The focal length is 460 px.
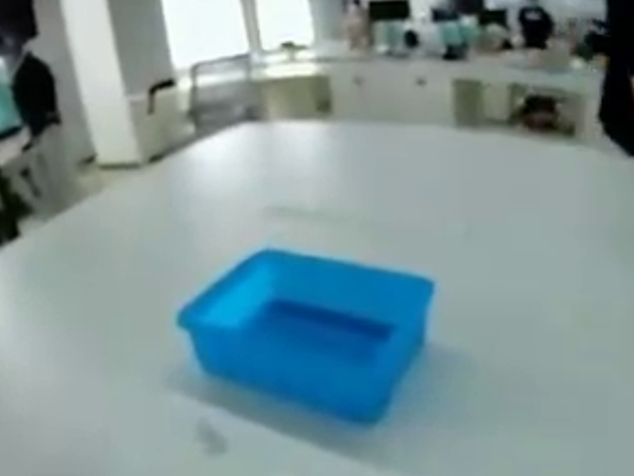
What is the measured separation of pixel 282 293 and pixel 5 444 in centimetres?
28.8

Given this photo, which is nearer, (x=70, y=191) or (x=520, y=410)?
(x=520, y=410)

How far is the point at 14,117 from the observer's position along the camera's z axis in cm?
161.3

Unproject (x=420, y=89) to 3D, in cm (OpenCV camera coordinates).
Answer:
(58.1, -85.9, 247.2)

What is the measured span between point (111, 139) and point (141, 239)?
3.374 meters

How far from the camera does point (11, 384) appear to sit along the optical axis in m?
0.356

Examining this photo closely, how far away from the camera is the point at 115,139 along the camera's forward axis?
3.520m

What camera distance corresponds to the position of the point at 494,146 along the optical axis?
91.0 centimetres

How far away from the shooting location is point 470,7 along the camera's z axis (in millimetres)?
4423

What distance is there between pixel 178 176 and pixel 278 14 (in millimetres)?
5101

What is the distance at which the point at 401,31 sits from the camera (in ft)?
14.847

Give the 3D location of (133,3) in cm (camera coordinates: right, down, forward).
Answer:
(-145.2, -200.8, 321.1)

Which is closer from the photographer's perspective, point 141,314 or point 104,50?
point 141,314

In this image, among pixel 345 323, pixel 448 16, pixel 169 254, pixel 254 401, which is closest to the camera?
pixel 254 401

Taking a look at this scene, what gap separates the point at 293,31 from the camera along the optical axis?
543.6 centimetres

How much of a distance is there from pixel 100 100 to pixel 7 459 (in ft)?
12.260

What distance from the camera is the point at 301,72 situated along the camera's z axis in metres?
2.985

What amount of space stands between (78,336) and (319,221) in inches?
12.92

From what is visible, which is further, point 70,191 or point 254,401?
point 70,191

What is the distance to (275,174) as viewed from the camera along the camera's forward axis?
815mm

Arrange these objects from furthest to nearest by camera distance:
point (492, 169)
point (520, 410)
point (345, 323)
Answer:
1. point (492, 169)
2. point (345, 323)
3. point (520, 410)

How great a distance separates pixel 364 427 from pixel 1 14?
6.699 feet

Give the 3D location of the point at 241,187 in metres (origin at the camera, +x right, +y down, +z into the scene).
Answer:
(-0.127, -0.088, 0.770)
